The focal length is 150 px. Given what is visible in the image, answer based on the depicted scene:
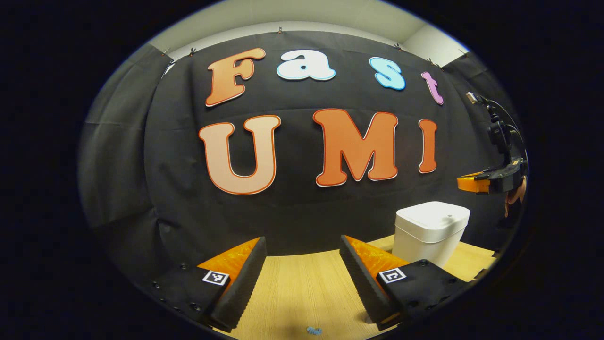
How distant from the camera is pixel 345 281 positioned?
40.0cm

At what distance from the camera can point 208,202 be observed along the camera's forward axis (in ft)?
1.709

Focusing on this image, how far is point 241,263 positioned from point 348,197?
521 mm

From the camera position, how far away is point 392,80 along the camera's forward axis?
1.580 feet

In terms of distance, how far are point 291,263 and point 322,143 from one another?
569mm

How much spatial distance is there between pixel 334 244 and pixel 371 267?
588 millimetres

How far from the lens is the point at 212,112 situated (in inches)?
18.35

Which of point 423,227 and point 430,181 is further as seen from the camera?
point 430,181

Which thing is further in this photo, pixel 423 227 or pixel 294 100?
pixel 294 100

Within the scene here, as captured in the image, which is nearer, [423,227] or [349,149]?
[423,227]

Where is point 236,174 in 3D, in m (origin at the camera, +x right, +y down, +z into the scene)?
(-0.235, 0.003, 0.514)

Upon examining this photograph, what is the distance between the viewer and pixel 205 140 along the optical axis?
48.5cm

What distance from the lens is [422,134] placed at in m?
0.534

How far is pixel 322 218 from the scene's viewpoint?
56.0cm

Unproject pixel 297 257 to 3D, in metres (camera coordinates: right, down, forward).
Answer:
(-0.018, 0.430, 0.596)

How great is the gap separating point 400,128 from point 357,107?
0.222 metres

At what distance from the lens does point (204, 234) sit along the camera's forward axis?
1.654 feet

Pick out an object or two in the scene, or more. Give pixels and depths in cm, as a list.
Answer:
- light wooden desk [302, 288]: 38.4 cm
